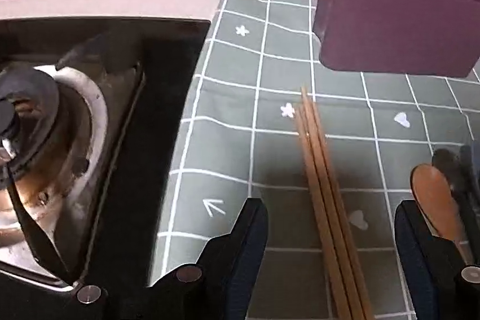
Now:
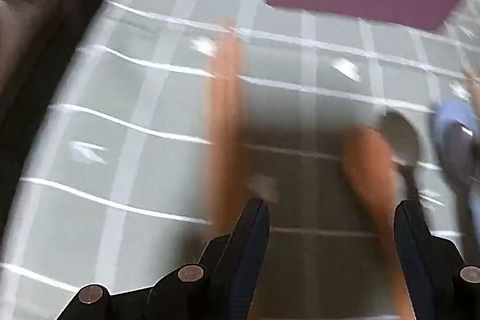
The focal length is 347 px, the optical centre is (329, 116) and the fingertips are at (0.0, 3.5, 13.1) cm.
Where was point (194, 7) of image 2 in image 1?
[270, 75]
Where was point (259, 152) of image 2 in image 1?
[348, 193]
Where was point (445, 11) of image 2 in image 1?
[472, 61]
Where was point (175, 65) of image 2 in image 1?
[268, 128]
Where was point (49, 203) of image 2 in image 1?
[182, 251]
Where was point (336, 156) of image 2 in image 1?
[407, 190]
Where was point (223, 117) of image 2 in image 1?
[314, 168]
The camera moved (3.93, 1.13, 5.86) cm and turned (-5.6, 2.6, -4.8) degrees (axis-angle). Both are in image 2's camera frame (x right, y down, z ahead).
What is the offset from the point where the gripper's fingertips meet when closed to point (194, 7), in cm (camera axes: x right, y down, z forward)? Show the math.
In image 1: (270, 75)
Lens distortion: too large to triangulate
Estimated depth ≈ 24.5 cm
Right of the camera ≈ -10.5 cm
Down from the camera ≈ -8.5 cm
Offset = (right, down, depth) - fingertips = (-10.5, -8.5, 24.5) - (0.0, 3.5, 13.1) = (-10.5, -12.0, 11.4) cm
Is that point where the fingertips would close? no
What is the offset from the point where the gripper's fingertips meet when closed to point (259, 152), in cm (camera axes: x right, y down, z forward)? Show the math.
In image 1: (348, 193)
Lens distortion: small
Without the rotation = (348, 193) rotated by (5.6, -2.6, 4.8) degrees = (327, 159)
Parallax in x = 327 - 259 = 68 px
Pixels from centre = 327 - 329 = -2 px
Depth = (focal length * move right - pixels from centre * move ahead) / parallax = (347 * 3.93 - (-2) * 5.86) / 68 = (1363.71 - (-11.72)) / 68 = 1375.43 / 68 = 20.2 cm
Right of the camera = (x - centre x) * depth / focal length = (259 - 329) * 20.2 / 347 = -4.1 cm
Down from the camera = (y - centre y) * depth / focal length = (152 - 116) * 20.2 / 347 = 2.1 cm
Offset = (right, down, depth) - fingertips = (-4.1, 2.1, 20.2) - (0.0, 3.5, 13.1) = (-4.1, -1.4, 7.1) cm
Is that point where the fingertips would close? no
